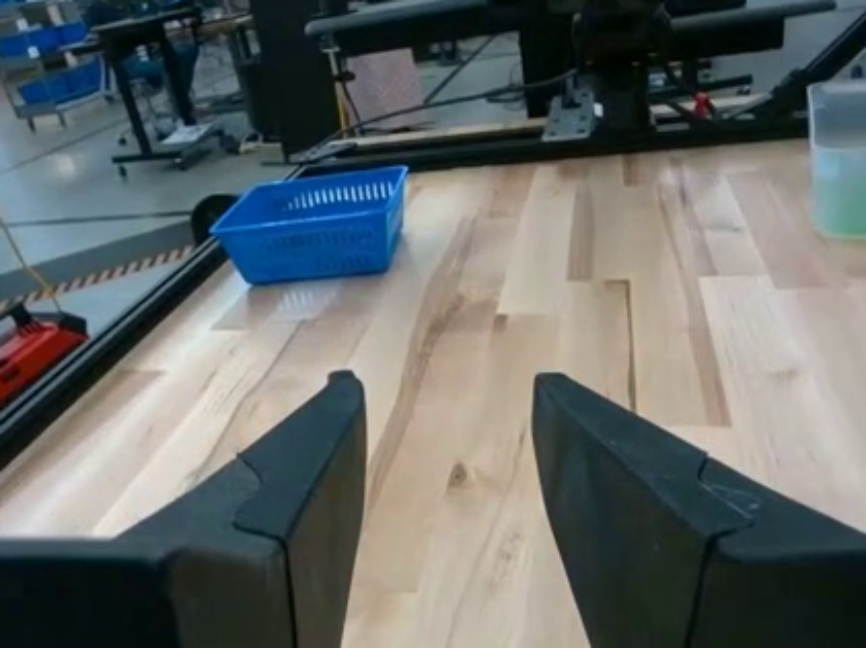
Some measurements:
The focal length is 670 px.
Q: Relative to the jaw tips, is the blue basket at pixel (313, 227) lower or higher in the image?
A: In the image, the blue basket at pixel (313, 227) appears higher than the jaw tips.
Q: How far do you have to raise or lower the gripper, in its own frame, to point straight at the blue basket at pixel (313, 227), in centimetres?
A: Shift 8.1 centimetres down.
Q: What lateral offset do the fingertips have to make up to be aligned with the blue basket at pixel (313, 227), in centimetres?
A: 7.2 centimetres to the left or so.
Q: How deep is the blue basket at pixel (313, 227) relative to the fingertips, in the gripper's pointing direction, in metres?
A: Still 0.409 metres.
